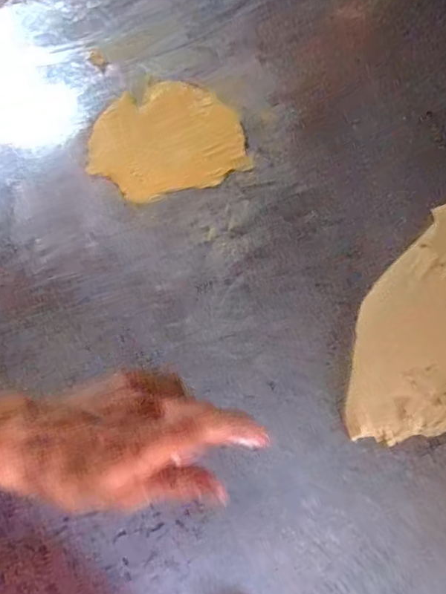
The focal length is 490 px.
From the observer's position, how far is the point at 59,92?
440mm

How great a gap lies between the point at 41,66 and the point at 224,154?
19.7cm

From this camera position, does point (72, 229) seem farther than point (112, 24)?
No

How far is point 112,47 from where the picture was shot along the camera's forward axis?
45.3 centimetres

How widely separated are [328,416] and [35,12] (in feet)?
1.523

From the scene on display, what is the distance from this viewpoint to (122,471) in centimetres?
27.2

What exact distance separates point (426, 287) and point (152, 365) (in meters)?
0.210

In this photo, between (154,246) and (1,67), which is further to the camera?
(1,67)

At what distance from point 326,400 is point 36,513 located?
0.686 feet

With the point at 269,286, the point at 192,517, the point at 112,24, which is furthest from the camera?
the point at 112,24

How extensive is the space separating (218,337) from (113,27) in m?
0.321

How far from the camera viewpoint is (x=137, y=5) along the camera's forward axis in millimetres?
473

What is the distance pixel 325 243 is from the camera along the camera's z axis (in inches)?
15.32

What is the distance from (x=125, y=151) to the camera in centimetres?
40.9

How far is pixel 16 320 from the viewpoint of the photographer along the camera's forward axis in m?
0.371

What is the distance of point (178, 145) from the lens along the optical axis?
413 mm

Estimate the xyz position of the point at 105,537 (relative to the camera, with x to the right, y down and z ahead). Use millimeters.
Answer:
(-77, 157, 323)

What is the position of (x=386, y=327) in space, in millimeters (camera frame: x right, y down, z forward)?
(119, 22, 358)

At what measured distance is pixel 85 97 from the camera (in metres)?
0.433

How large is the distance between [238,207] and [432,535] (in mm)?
269

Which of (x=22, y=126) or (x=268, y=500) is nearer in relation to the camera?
(x=268, y=500)

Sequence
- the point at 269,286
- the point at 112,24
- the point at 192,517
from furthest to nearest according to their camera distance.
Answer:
the point at 112,24, the point at 269,286, the point at 192,517

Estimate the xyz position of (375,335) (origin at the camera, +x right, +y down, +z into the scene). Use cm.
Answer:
(11.1, 2.8, 35.7)
